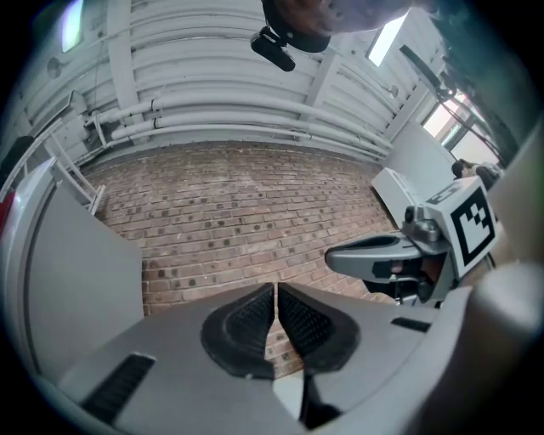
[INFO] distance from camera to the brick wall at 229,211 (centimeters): 75.5
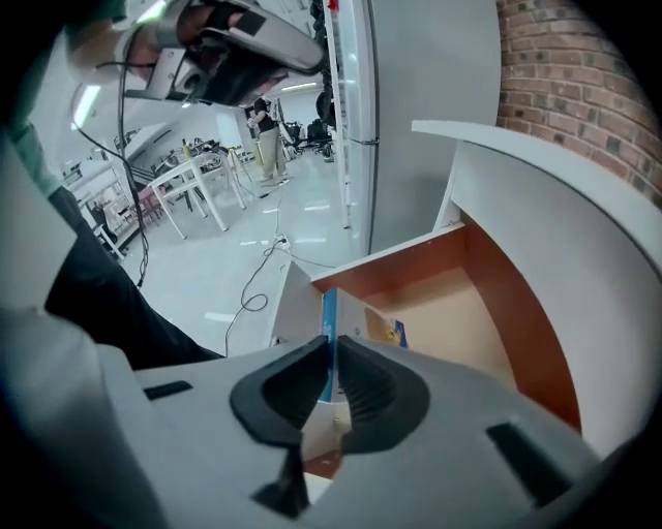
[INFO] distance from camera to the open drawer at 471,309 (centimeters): 19.3
